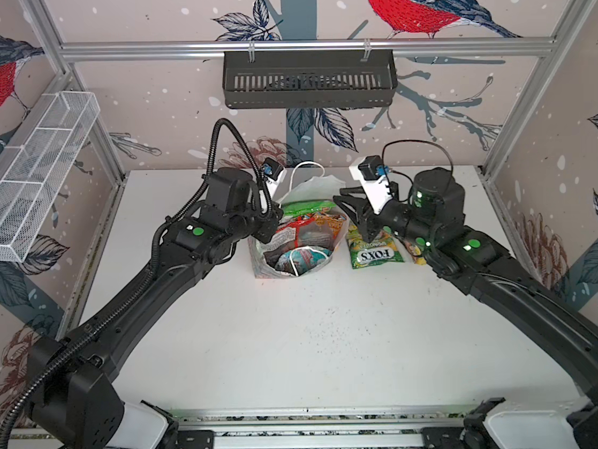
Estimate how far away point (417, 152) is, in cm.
123.0
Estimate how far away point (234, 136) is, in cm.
64.6
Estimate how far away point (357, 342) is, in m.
0.89
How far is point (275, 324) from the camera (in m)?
0.92
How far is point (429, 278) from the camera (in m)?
0.99
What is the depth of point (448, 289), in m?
0.97
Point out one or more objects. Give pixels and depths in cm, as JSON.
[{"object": "black corrugated cable conduit", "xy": [204, 182], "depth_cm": 60.0}]
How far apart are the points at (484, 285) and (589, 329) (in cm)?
11.4
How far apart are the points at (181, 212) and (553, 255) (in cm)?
92.3
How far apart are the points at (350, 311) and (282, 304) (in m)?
0.17
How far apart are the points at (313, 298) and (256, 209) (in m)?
0.37
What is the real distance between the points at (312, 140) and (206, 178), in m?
0.66
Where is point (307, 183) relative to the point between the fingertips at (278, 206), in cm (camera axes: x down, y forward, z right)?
-4.8, 1.9, 6.1
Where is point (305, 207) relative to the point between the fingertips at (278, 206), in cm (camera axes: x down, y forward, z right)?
0.1, 5.7, 5.9
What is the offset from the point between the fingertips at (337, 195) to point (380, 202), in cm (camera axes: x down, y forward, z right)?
1.4, -8.7, 6.0
